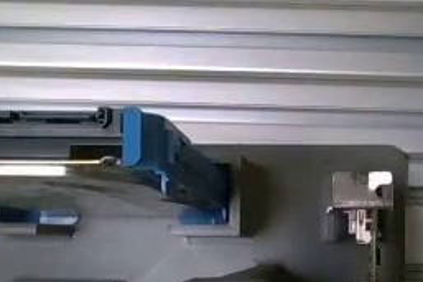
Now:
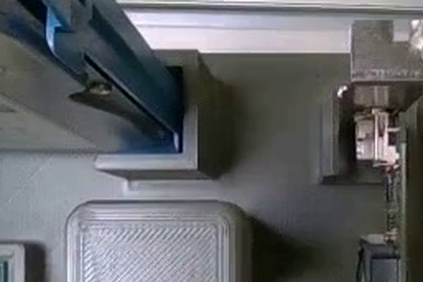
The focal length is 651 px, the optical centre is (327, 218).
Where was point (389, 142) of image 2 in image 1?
[366, 229]
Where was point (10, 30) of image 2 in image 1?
[141, 182]
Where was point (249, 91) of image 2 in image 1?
[275, 172]
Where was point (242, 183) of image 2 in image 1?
[270, 240]
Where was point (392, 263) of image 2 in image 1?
out of view
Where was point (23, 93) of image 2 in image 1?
[133, 198]
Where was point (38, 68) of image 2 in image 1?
[149, 193]
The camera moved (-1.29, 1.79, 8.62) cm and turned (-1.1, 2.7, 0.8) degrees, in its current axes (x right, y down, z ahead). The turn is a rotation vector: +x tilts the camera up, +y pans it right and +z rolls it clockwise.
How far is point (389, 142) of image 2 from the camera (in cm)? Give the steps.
In image 1: (366, 229)
Lens distortion: small
Corrected for the turn = (366, 229) rotated by (1.1, -2.7, -0.8) degrees = (335, 216)
Shift in y = 216 − 142 = 74 px
Pixels from centre = 216 − 218 = -2 px
Depth = (focal length × move down − pixels from centre × move ahead) / shift = (651 × 1.79 − (-2) × 8.62) / 74 = (1165.29 − (-17.24)) / 74 = 1182.53 / 74 = 16.0 cm
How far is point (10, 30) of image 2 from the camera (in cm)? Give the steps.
In image 1: (141, 182)
Lens distortion: small
Corrected for the turn = (141, 182) rotated by (1.1, -2.7, -0.8) degrees = (107, 172)
Shift in y = 172 − 30 = 142 px
Pixels from centre = 172 − 218 = -46 px
Depth = (focal length × move down − pixels from centre × move ahead) / shift = (651 × 1.79 − (-46) × 8.62) / 142 = (1165.29 − (-396.52)) / 142 = 1561.81 / 142 = 11.0 cm
